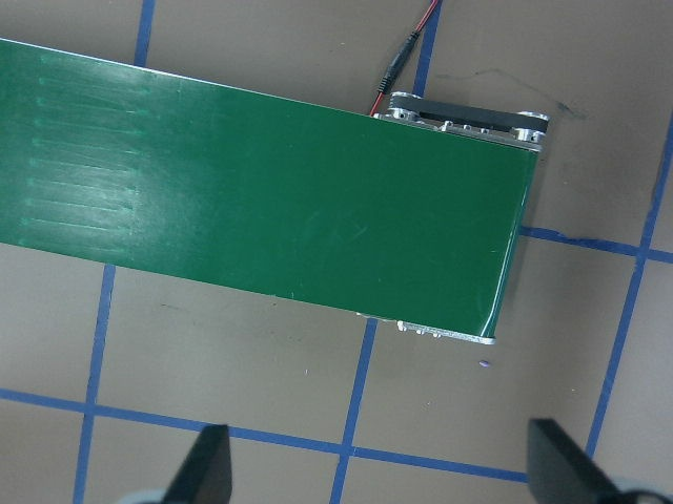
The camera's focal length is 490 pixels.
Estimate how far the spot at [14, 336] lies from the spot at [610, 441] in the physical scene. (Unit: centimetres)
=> 58.0
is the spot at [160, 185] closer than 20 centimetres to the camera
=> no
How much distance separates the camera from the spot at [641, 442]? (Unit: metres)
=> 0.481
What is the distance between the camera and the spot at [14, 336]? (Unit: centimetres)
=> 44.6
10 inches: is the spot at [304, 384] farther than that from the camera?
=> yes
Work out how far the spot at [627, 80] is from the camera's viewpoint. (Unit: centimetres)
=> 43.5
